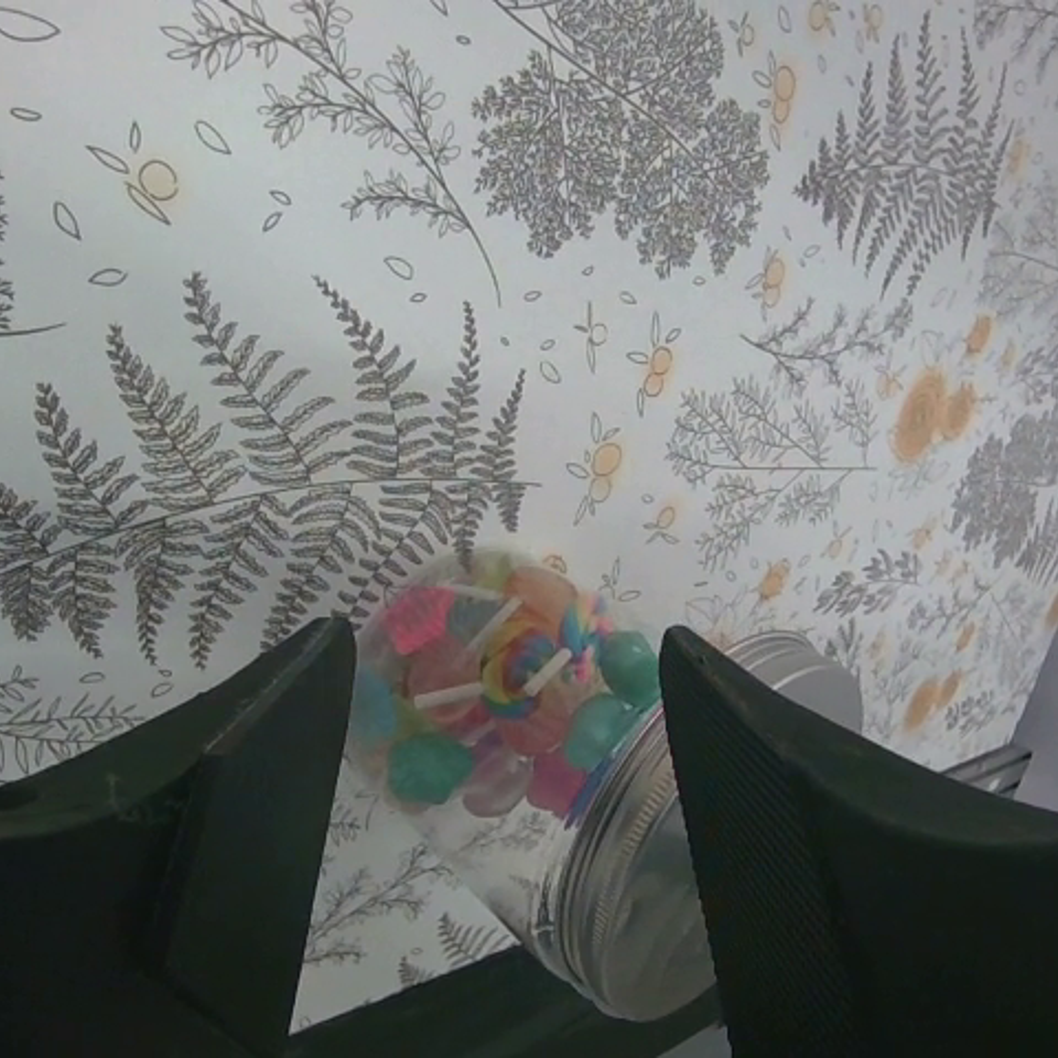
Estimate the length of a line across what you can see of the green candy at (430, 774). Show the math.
Physical size ~ 1.7 cm
Edges: (430, 735), (430, 803)
Size in pixels = 803 - 735 = 68 px
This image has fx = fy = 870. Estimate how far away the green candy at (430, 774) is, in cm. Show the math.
Distance = focal length * physical size / size in pixels = 870 * 1.7 / 68 = 21.8 cm
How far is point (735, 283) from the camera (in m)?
0.29
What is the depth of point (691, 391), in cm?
29.5
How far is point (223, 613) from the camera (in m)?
0.21
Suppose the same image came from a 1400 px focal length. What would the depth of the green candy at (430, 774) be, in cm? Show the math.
Distance = focal length * physical size / size in pixels = 1400 * 1.7 / 68 = 35.0 cm
